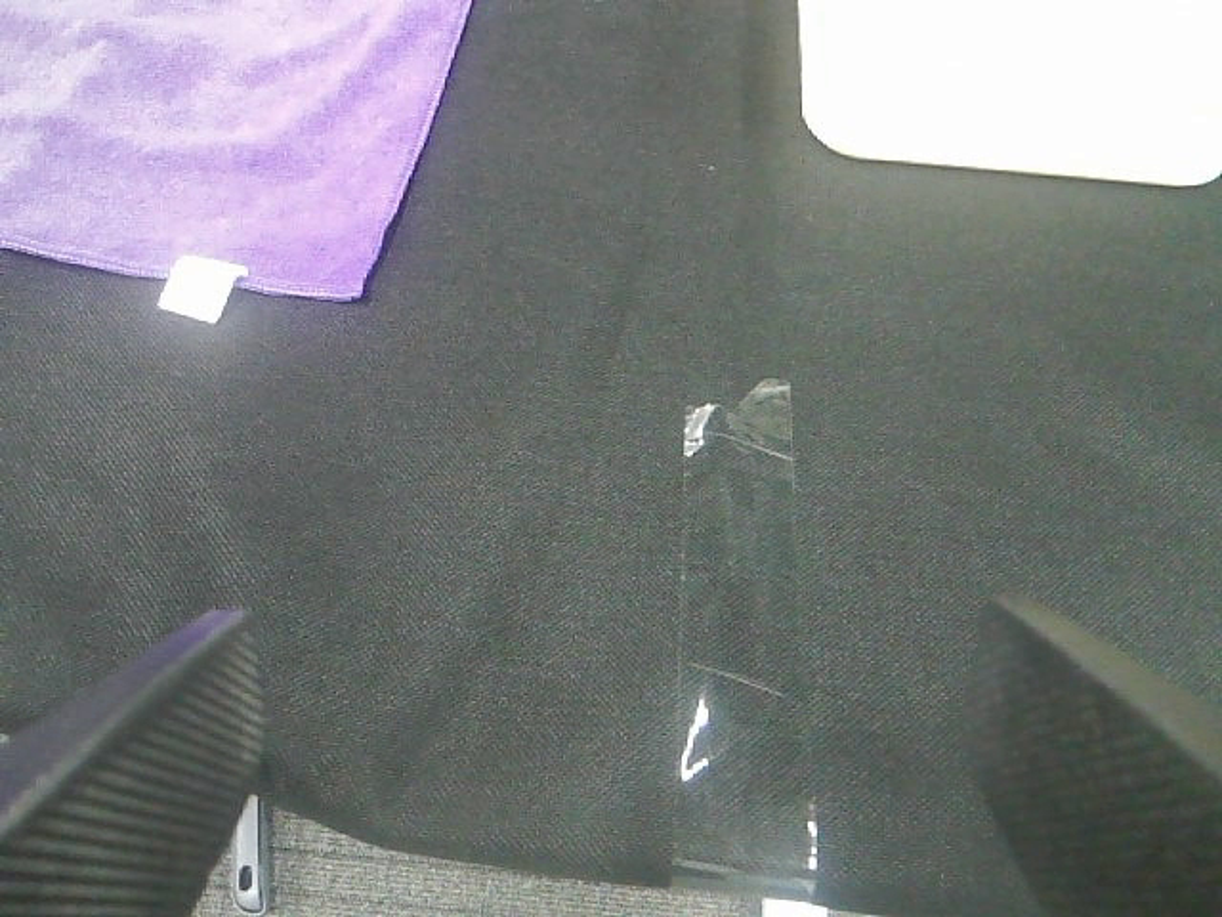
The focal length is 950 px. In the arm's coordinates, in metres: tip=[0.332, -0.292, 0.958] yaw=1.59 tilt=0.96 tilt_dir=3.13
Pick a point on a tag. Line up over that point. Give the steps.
Tag: at (197, 291)
Going straight down, the gripper lands at: (572, 912)
Error right in the image ≈ -0.162 m
Error up in the image ≈ 0.239 m
Image right, in the arm's axes = (cos(yaw), sin(yaw)) = (cos(1.59), sin(1.59)) = (-0.019, 1.000)
Image up, in the arm's axes = (-sin(yaw), cos(yaw)) = (-1.000, -0.019)
Move = error right × image right + error up × image up = -0.162 × (-0.019, 1.000) + 0.239 × (-1.000, -0.019) = (-0.236, -0.167) m
New position = tip + move = (0.332, -0.292) + (-0.236, -0.167) = (0.096, -0.459) m
Distance to move = √((-0.236)² + (-0.167)²) = 0.289 m
Already lined up (within 0.02 m)? 0.289 ≥ 0.02, so no
